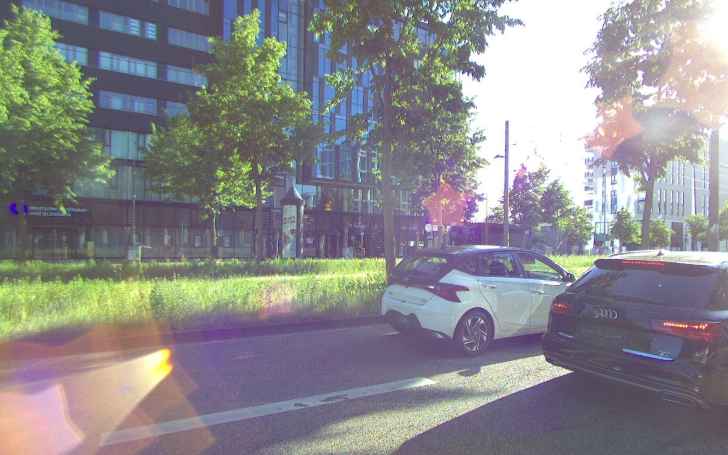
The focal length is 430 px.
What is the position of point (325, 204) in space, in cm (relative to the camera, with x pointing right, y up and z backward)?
(-446, 256, -5127)

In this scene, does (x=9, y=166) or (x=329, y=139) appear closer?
(x=329, y=139)

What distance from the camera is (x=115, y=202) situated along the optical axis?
3893 cm

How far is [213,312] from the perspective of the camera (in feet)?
23.1

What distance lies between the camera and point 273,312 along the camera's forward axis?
7.31 meters

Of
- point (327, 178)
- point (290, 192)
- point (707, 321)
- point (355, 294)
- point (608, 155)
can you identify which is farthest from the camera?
point (327, 178)

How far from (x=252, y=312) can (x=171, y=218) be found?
3737 centimetres

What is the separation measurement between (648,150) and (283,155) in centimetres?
1399

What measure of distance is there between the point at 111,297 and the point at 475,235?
39.5 m

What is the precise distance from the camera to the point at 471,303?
5.59 meters

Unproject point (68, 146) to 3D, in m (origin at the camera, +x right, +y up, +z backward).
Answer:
(-16.17, 4.27, -24.58)

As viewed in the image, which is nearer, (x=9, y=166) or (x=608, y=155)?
(x=608, y=155)

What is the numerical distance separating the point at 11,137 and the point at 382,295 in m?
16.3

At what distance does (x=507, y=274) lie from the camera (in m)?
6.09

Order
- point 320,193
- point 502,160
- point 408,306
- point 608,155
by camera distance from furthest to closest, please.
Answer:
point 320,193 > point 502,160 > point 608,155 > point 408,306

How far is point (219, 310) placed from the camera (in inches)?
281

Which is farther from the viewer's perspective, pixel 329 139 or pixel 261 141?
pixel 261 141

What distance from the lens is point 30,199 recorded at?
118 ft

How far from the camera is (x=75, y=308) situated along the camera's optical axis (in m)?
6.76

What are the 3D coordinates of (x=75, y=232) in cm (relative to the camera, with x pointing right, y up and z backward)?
(-2606, -43, -4032)

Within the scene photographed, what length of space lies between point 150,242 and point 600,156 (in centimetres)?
3763

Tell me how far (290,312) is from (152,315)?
208cm

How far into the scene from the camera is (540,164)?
43724 millimetres
